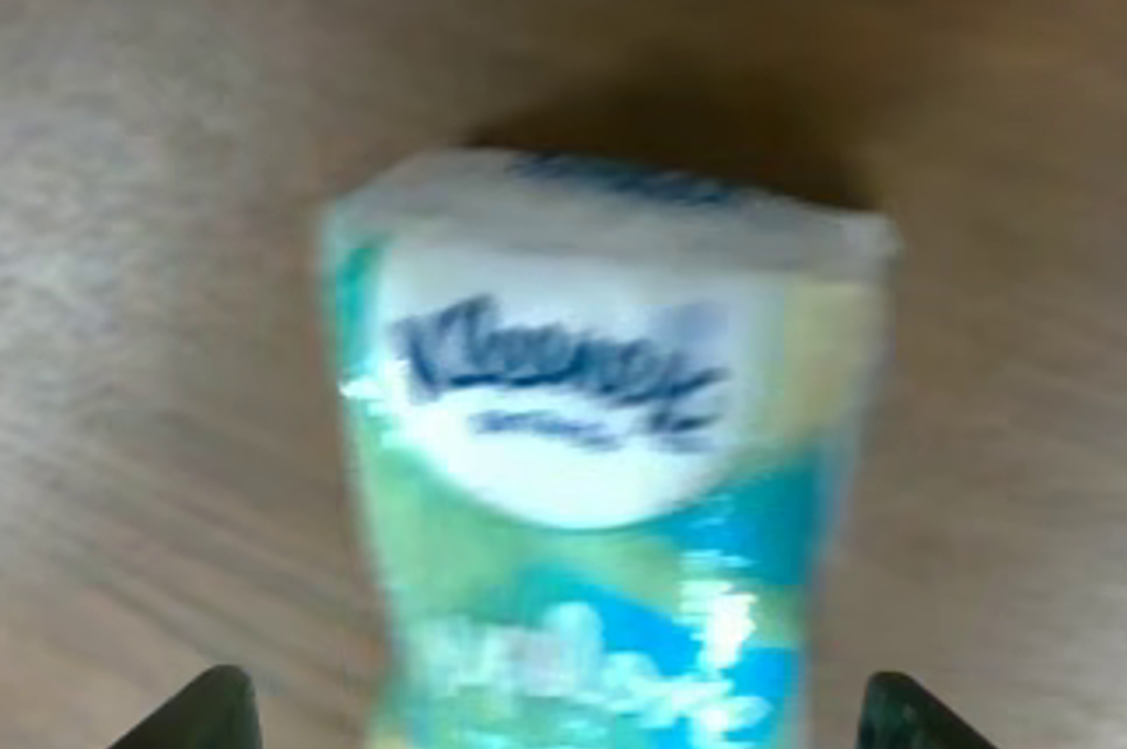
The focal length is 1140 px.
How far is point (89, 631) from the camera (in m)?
0.197
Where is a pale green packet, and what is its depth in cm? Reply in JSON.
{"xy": [610, 320], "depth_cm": 9.5}
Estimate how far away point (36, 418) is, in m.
0.178
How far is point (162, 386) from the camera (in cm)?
16.5
